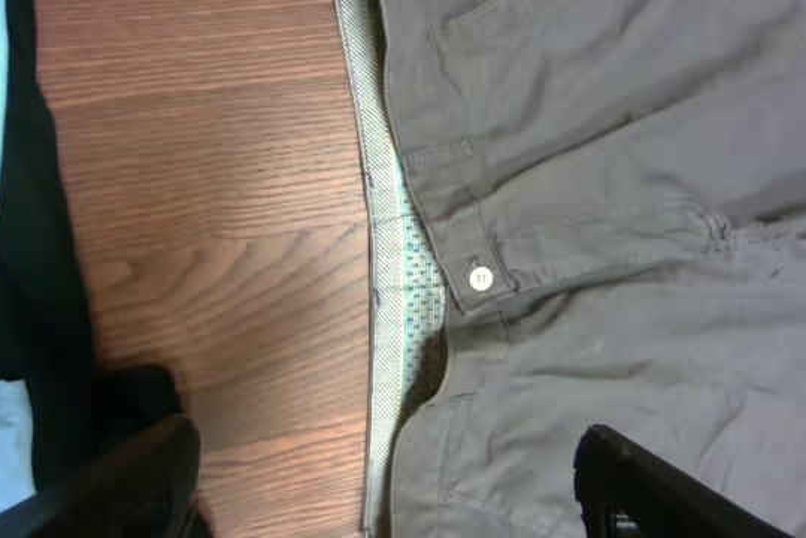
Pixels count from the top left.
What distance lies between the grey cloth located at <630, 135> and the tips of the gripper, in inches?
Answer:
13.1 in
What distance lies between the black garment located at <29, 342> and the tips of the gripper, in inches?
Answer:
9.4 in
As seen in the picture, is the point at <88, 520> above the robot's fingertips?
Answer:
no
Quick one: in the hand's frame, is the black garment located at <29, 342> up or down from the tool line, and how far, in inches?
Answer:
down 2.7 in
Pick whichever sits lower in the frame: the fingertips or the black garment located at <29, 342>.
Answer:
the fingertips
